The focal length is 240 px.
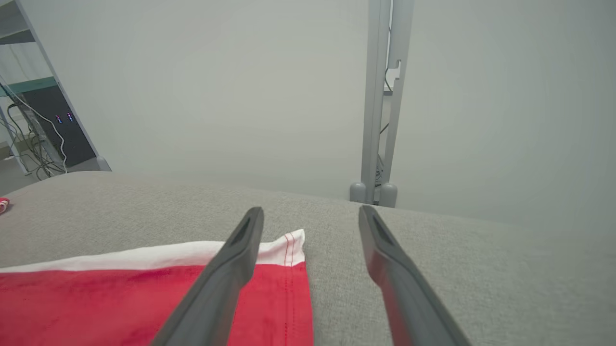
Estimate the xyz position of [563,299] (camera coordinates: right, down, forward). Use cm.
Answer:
(19.5, 8.2, 16.9)

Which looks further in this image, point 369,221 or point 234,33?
point 234,33

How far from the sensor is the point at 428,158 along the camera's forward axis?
1.679ft

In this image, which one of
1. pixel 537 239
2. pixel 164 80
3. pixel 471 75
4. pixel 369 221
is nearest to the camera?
pixel 369 221

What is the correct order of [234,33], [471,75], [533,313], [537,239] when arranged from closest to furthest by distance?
[533,313] → [537,239] → [471,75] → [234,33]

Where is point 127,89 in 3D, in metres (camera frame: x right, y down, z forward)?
(-0.519, -0.298, 0.672)

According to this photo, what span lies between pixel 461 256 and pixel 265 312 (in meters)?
0.178

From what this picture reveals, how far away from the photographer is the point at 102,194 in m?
0.359

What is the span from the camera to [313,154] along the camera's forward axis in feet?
1.931

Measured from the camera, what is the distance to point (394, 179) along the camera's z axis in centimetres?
56.6

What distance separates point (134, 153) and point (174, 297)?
0.849 meters

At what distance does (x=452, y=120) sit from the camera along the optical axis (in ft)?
1.498

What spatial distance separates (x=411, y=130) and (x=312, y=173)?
0.253 meters

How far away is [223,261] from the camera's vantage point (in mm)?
76

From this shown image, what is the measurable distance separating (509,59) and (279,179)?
53.3cm

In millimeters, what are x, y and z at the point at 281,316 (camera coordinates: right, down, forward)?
(-17, 83, 157)

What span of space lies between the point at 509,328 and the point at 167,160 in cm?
88.3

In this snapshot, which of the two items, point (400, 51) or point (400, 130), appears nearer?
point (400, 51)

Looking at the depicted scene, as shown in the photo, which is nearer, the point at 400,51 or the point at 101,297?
the point at 101,297

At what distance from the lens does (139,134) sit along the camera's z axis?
0.757 metres

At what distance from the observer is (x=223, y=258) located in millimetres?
77

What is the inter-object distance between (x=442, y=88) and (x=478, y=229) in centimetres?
30.5

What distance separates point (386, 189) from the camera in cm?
58.0
